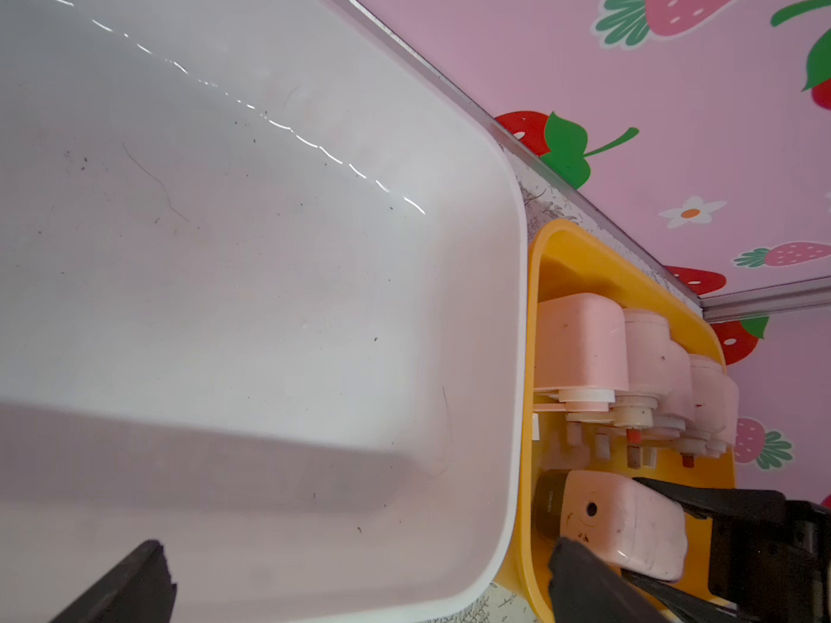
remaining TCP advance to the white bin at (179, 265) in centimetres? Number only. 13.1
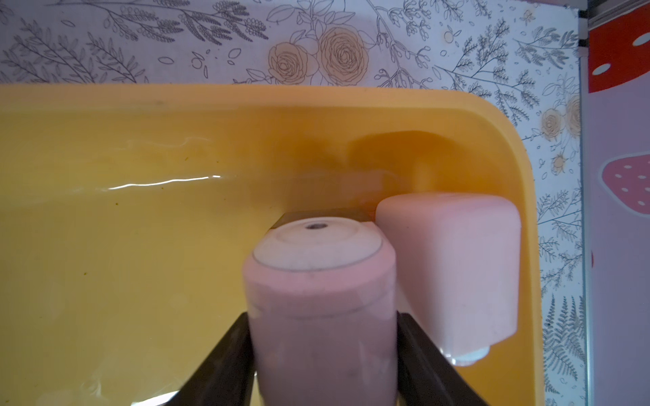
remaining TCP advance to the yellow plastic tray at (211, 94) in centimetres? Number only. 2.2
